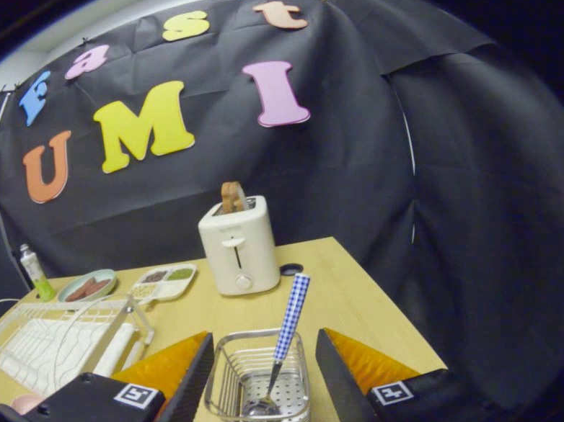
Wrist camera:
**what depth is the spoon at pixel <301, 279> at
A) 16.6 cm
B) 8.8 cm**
A)

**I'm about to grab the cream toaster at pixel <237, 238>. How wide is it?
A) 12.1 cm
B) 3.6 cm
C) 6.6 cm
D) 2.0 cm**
A)

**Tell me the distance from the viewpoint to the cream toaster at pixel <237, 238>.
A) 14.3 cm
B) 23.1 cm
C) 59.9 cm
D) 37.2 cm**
D)

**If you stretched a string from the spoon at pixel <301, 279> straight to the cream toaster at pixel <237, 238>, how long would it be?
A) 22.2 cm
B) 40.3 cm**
A)

